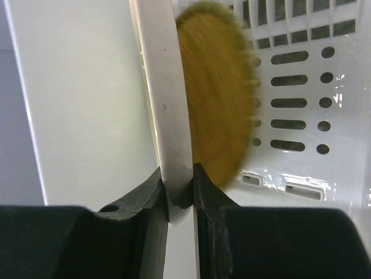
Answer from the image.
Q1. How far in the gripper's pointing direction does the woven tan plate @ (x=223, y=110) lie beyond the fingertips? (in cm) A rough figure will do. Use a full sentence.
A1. Along the tool axis, the woven tan plate @ (x=223, y=110) sits beyond the tool tip by 7 centimetres.

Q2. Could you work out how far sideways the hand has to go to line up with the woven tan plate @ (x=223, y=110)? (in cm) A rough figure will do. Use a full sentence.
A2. For the fingers to line up with the woven tan plate @ (x=223, y=110), the hand should shift 3 centimetres right.

